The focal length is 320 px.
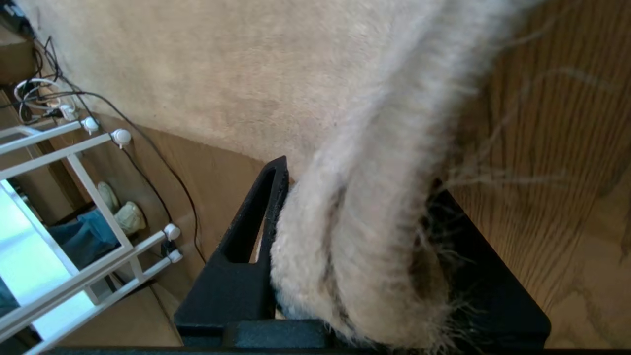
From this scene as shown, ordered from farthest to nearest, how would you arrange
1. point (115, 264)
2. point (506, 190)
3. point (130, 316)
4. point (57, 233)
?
point (130, 316), point (57, 233), point (115, 264), point (506, 190)

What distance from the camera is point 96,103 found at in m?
1.017

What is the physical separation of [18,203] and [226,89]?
963 millimetres

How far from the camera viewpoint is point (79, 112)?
1189mm

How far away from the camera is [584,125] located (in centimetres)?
27.1

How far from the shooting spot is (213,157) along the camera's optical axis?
71.0 cm

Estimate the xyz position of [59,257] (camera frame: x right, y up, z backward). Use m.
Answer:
(-0.752, -0.210, -0.934)

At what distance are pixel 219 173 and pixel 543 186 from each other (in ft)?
2.003

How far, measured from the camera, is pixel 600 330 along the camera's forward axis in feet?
1.147

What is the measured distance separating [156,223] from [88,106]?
477 millimetres

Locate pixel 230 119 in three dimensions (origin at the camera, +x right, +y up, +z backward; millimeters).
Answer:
(-157, 122, -589)

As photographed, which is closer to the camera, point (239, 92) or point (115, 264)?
point (239, 92)

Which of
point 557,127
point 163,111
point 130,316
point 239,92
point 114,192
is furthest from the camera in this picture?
point 130,316

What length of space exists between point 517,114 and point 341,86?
0.197 metres

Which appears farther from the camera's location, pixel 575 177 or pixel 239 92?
pixel 239 92

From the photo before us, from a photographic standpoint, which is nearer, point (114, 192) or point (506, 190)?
point (506, 190)

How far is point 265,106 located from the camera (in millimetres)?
512

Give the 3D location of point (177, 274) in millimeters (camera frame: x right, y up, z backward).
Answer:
(-607, -393, -1402)

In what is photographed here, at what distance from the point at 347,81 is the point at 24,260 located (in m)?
1.159

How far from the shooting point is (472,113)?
1.065ft

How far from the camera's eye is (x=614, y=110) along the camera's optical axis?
0.833 feet

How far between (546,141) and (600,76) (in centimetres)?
6.4

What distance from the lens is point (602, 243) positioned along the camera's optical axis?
1.007 feet
